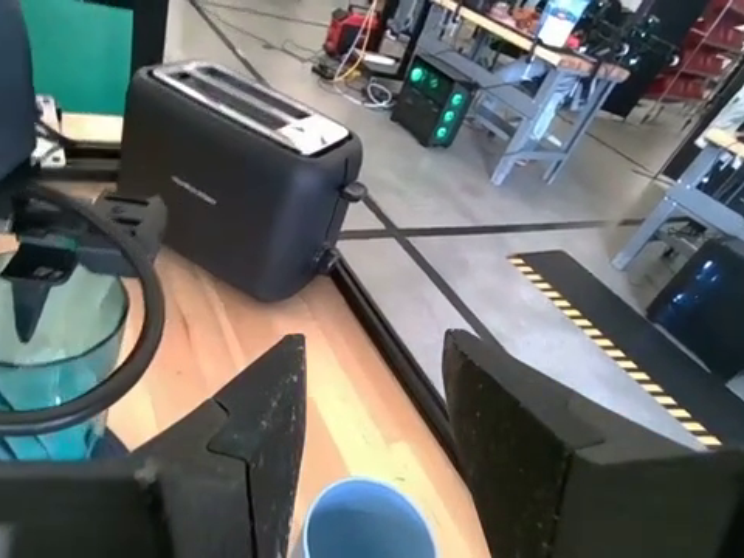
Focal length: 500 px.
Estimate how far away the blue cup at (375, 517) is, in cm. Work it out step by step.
Real size ~ 6.9 cm
Endpoints: (306, 517), (423, 517)
Size in pixels = 423 - 306 = 117 px
Distance = focal length * real size / size in pixels = 500 * 6.9 / 117 = 29.5 cm
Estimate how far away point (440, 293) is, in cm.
214.0
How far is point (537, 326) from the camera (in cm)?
215.5
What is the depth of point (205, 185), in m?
0.49
